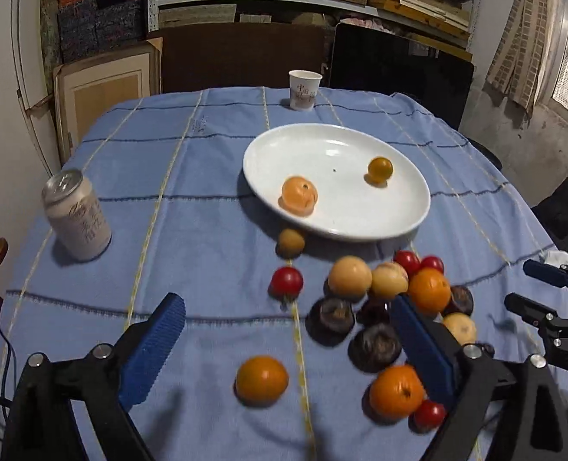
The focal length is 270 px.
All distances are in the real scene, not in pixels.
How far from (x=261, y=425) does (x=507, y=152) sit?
6.000ft

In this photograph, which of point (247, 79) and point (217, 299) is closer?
point (217, 299)

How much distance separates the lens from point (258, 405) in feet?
0.572

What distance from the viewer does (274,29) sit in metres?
1.038

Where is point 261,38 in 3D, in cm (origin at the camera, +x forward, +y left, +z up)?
(105.8, 11.6, 93.9)

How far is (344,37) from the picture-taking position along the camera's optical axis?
1040mm

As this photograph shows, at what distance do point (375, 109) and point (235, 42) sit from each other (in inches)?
34.52

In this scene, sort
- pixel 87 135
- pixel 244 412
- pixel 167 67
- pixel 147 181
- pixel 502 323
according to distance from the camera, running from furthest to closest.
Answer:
pixel 167 67 → pixel 87 135 → pixel 147 181 → pixel 502 323 → pixel 244 412

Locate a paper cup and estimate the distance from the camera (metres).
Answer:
[305, 90], 0.507 metres

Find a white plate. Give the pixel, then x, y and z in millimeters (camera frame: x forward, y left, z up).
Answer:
(404, 216), at (319, -155, 18)

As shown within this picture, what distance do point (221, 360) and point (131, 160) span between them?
34.3 cm

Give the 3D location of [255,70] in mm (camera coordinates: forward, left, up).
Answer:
(1160, 146, 797)

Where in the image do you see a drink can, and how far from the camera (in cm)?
[76, 216], 20.3 cm

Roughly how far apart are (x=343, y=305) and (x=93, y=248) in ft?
0.868

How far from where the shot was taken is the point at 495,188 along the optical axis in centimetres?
41.4

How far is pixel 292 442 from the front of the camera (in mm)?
154

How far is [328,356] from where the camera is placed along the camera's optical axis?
208mm

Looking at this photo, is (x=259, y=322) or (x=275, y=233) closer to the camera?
(x=259, y=322)

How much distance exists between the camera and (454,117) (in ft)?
4.621

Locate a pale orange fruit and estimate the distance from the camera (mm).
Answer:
(300, 195), 291 mm

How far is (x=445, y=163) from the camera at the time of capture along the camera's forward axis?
1.484 feet
